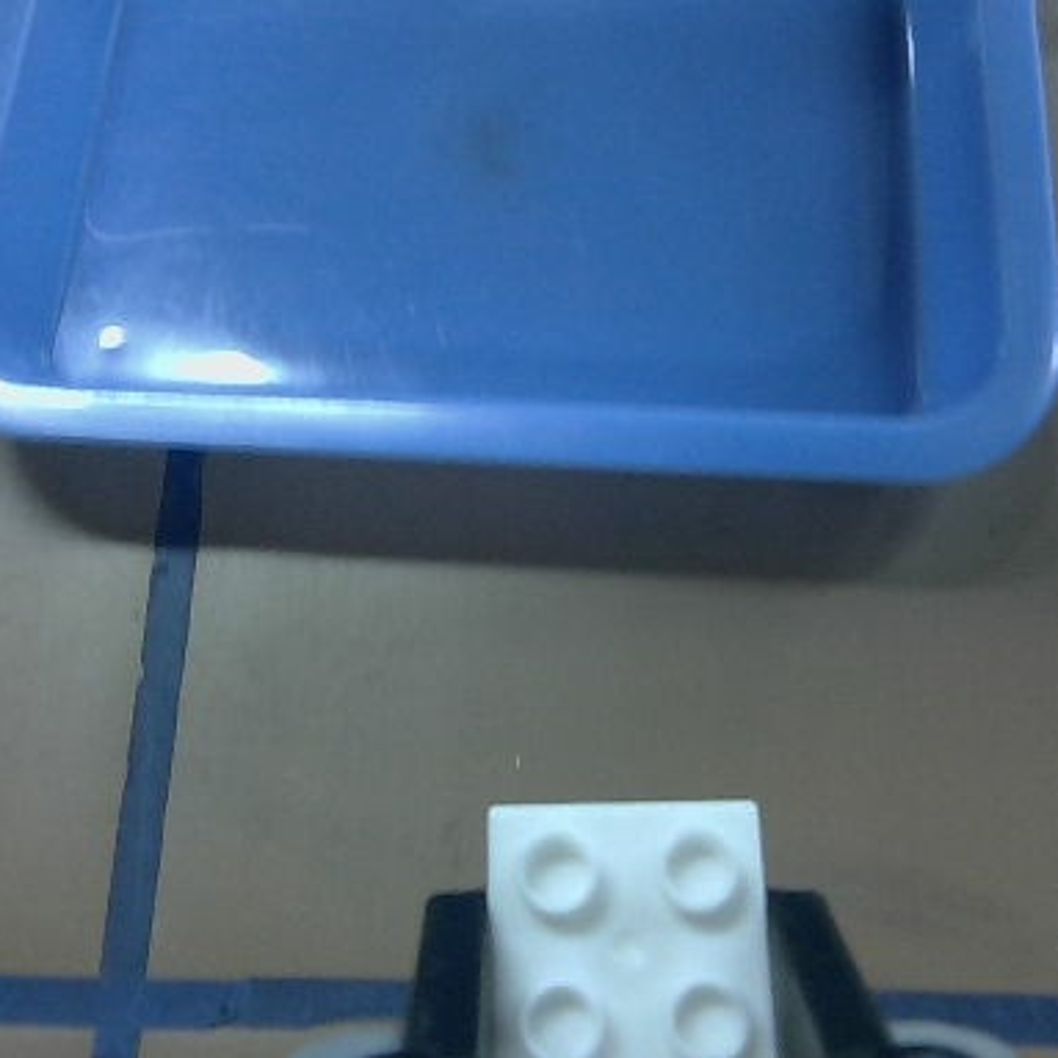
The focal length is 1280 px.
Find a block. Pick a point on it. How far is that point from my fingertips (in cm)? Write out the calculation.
Where the fingertips would meet: pixel (625, 971), depth ~ 16.0 cm
Block: pixel (625, 907), depth ~ 14.6 cm
Forward = object depth - fingertip depth = 14.6 - 16.0 = -1.4 cm
Right of the fingertips ~ -0.1 cm
Down from the fingertips ~ -1.2 cm
Total distance = sqrt(forward**2 + right**2 + down**2) = sqrt((-1.4)**2 + (-0.1)**2 + (-1.2)**2) = 1.8 cm
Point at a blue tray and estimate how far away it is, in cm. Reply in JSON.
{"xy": [308, 175], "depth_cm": 34.1}
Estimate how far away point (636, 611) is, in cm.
29.7
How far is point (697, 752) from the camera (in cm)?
28.6
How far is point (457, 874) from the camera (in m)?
0.278
